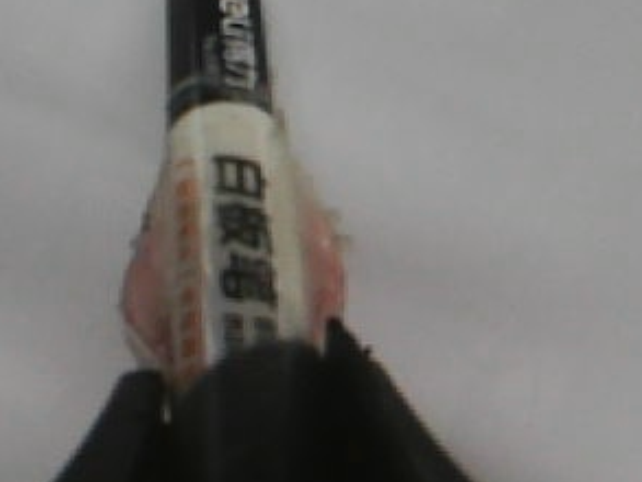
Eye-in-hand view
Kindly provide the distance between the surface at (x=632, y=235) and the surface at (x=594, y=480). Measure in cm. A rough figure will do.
Estimated: 5cm.
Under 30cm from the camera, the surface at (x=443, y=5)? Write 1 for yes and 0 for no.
1
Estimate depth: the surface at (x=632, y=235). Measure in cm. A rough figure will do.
19cm from the camera.
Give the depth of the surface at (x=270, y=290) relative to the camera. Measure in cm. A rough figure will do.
12cm from the camera.
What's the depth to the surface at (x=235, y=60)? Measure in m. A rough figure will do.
I'd say 0.15m.
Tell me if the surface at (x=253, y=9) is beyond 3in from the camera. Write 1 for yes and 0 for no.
1
